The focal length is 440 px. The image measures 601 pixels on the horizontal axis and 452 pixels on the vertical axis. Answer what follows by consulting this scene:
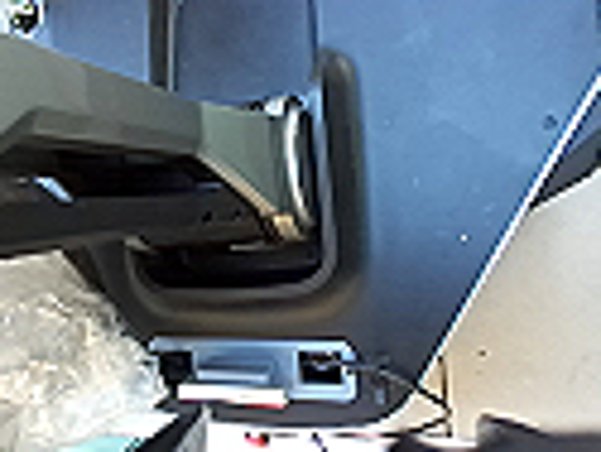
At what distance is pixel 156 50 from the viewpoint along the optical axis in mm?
514

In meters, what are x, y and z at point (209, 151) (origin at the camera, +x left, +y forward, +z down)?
(0.058, 0.274, -0.047)

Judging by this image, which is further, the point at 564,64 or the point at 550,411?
the point at 550,411

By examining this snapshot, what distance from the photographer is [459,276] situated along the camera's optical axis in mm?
377

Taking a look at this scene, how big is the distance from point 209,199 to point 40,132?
0.431ft

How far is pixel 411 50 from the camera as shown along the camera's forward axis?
411mm

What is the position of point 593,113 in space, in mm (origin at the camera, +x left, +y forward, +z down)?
(-226, 345, -87)

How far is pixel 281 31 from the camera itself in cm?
45.5

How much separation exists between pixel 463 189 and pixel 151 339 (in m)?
0.33

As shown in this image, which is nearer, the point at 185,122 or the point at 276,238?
the point at 185,122

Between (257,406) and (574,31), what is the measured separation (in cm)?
42.2

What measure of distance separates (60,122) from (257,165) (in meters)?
0.16

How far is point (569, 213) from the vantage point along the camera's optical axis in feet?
2.04

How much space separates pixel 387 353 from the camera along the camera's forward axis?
39.5cm

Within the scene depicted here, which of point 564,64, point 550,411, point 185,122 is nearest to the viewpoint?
point 185,122

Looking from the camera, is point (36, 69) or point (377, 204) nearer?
point (36, 69)

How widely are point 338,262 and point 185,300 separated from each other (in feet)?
0.59

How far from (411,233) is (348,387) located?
147mm

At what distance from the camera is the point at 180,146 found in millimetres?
267

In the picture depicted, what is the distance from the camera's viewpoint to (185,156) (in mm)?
287

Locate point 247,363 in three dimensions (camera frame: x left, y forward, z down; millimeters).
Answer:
(52, 422, 134)

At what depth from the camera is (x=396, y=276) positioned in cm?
40.0

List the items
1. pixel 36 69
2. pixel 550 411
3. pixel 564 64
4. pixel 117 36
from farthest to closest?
1. pixel 550 411
2. pixel 117 36
3. pixel 564 64
4. pixel 36 69
